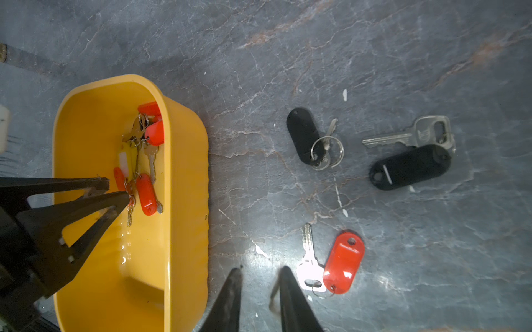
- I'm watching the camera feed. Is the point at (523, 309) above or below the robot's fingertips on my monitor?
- In the camera image, the point at (523, 309) is below the robot's fingertips.
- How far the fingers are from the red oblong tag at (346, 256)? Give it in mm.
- Close to 90 mm.
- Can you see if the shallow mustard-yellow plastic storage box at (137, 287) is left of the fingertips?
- Yes
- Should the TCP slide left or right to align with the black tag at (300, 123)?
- Right, that's it.
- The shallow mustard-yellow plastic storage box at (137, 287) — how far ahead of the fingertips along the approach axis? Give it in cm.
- 8.6 cm more.
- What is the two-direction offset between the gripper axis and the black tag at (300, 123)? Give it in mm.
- To line the gripper up with the black tag at (300, 123) in its own frame, it should move 33 mm right and 45 mm up.
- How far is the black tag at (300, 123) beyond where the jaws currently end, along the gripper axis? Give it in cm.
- Still 9.8 cm.
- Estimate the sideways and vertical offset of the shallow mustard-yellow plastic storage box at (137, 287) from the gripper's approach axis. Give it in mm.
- It's 160 mm left and 152 mm down in the gripper's frame.
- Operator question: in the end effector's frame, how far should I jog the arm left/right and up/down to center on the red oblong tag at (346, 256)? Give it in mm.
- The in-plane displacement from the gripper axis to the red oblong tag at (346, 256) amounts to 68 mm right and 41 mm down.
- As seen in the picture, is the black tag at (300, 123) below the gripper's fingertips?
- No.
